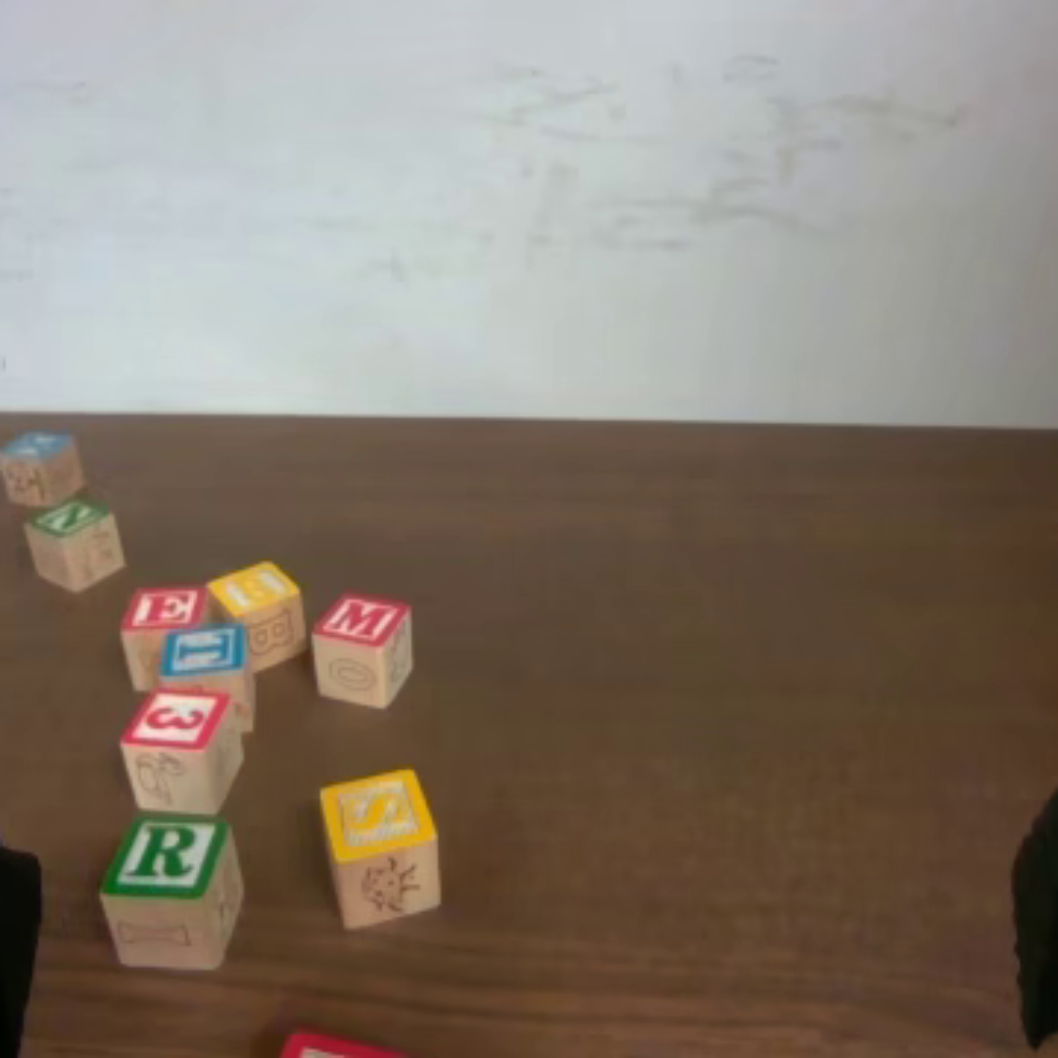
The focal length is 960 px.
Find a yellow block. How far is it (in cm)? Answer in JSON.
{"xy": [377, 812], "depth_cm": 28.9}
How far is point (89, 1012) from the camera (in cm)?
26.6
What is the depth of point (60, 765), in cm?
35.2
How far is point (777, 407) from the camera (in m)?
0.611
